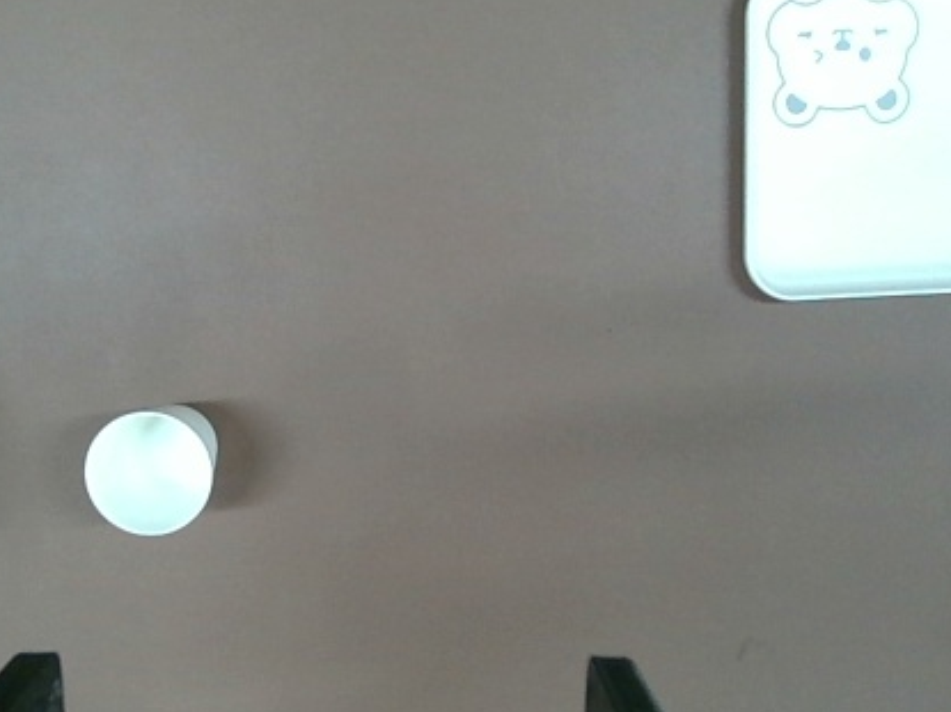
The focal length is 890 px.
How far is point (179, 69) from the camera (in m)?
0.585
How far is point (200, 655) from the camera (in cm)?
63.9
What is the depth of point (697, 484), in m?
0.629
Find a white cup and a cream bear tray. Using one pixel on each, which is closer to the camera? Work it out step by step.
White cup: at (152, 461), depth ~ 53.2 cm
Cream bear tray: at (926, 95), depth ~ 59.5 cm
Depths: 53.2 < 59.5
Closer: white cup
